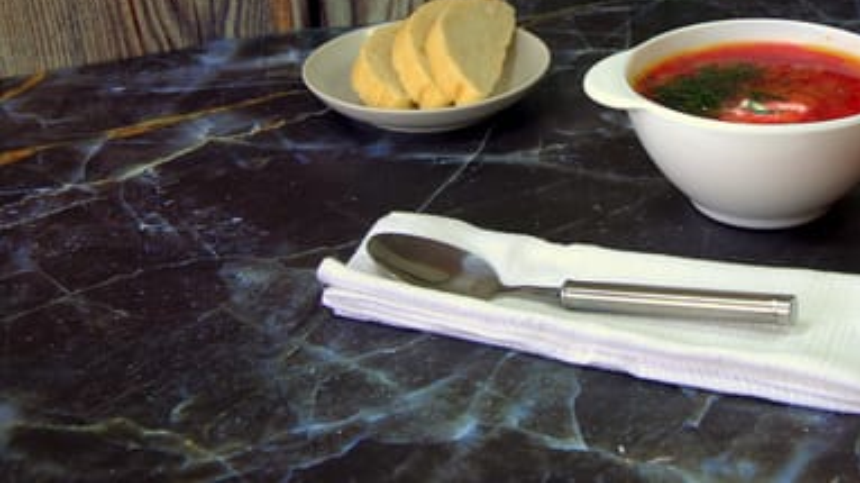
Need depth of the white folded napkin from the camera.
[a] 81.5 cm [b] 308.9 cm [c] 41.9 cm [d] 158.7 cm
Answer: [a]
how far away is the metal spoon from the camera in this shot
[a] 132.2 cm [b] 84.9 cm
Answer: [b]
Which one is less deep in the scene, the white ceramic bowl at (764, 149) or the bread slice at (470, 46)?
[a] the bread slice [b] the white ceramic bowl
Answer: [b]
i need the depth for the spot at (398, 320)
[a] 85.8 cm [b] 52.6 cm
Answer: [a]
